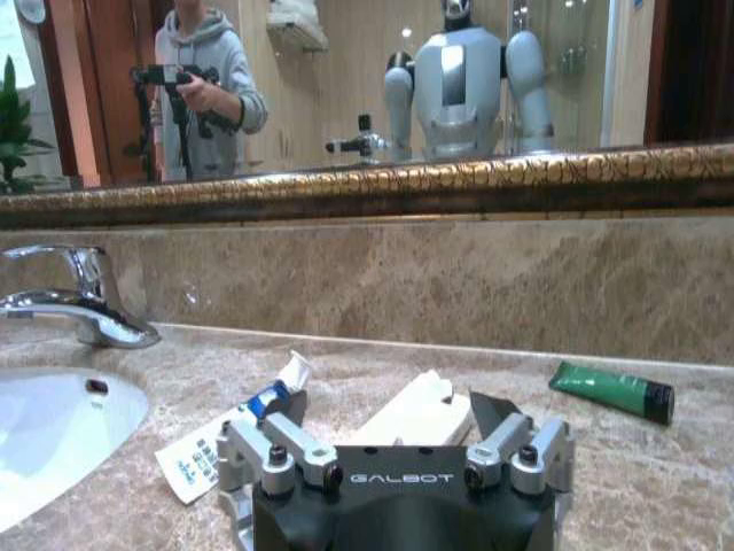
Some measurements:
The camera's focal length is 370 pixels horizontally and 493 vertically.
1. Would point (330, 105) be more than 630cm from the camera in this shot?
nope
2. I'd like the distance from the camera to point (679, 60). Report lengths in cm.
126.9cm or so.
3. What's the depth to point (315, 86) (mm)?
Maybe 2900mm.
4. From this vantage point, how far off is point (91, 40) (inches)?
85.3in or so.
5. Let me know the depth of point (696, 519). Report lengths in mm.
Maybe 241mm.
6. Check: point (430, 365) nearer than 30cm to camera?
nope
